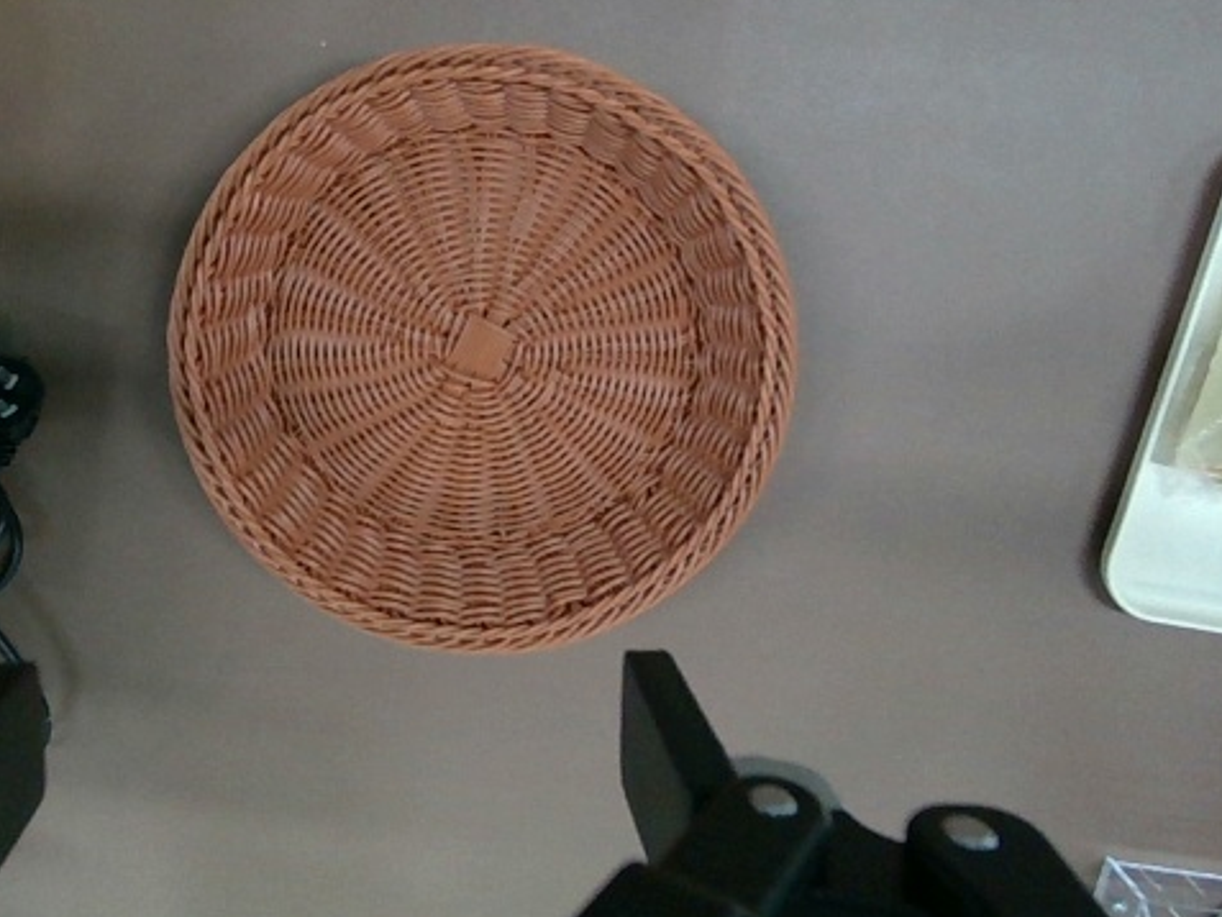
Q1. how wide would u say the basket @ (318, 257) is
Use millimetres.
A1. 293 millimetres

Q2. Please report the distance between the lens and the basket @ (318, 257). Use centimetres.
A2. 50.0 centimetres

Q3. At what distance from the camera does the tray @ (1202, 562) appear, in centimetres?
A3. 53.8 centimetres

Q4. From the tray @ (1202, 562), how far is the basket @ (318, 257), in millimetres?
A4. 503 millimetres

